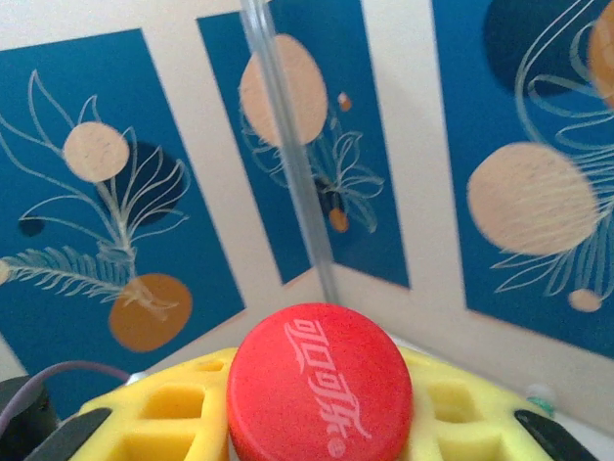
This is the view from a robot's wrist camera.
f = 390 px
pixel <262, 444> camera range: 56 millimetres.
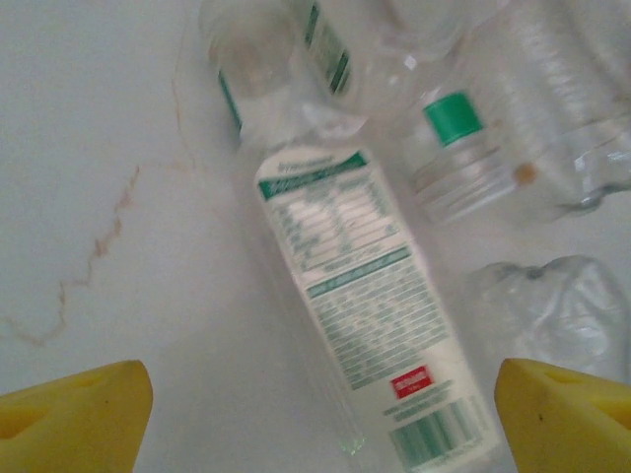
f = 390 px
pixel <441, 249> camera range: 196 millimetres.
